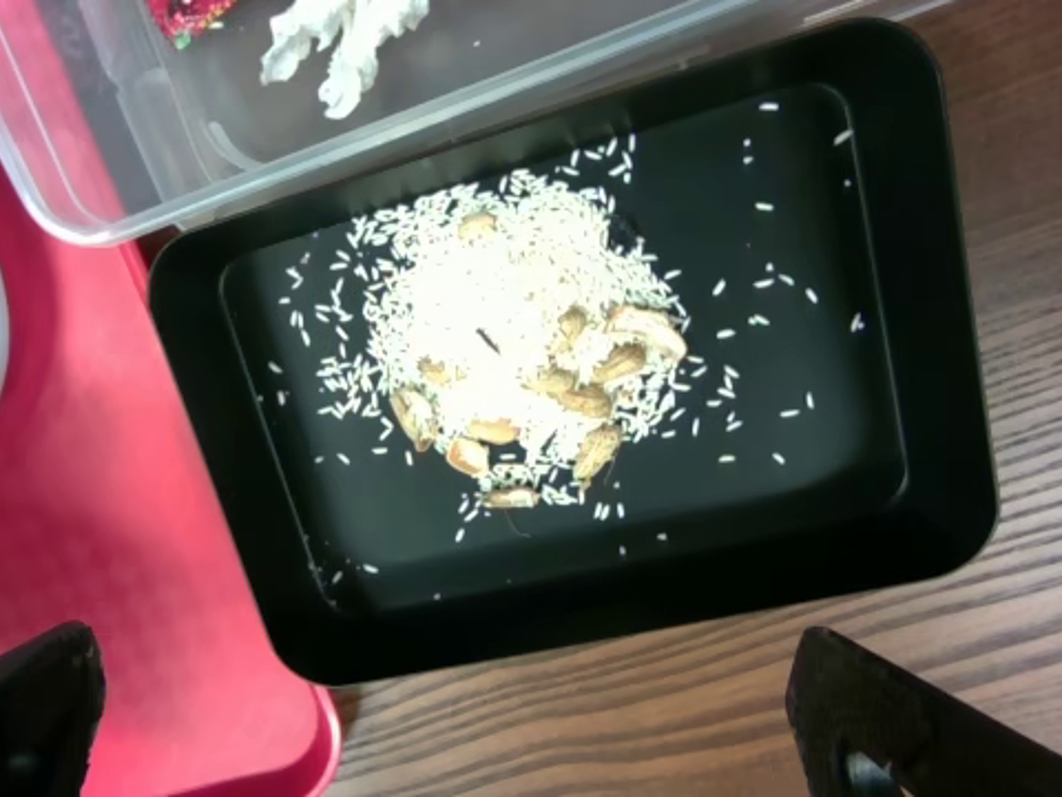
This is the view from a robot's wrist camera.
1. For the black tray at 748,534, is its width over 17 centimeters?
Yep.
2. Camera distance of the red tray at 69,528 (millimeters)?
Estimated at 331 millimeters.
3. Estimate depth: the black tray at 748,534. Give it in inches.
It's 11.3 inches away.
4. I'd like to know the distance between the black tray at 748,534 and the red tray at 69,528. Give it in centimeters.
Estimated: 29.9 centimeters.
